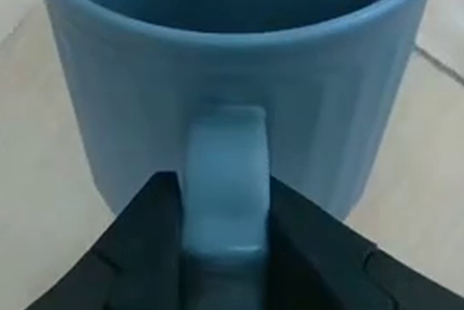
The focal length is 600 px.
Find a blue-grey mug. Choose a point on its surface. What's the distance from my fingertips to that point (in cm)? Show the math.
Where the fingertips would meet: pixel (229, 198), depth ≈ 10.9 cm
Blue-grey mug: pixel (239, 10), depth ≈ 17.4 cm
Forward = object depth - fingertip depth = 17.4 - 10.9 = 6.5 cm
Right of the fingertips ≈ 0.9 cm
Down from the fingertips ≈ -4.3 cm
Distance = √(forward² + right² + down²) = √(6.5² + 0.9² + (-4.3)²) = 7.8 cm
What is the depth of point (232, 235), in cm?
8.7
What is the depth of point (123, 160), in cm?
13.5
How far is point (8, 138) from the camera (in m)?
0.23
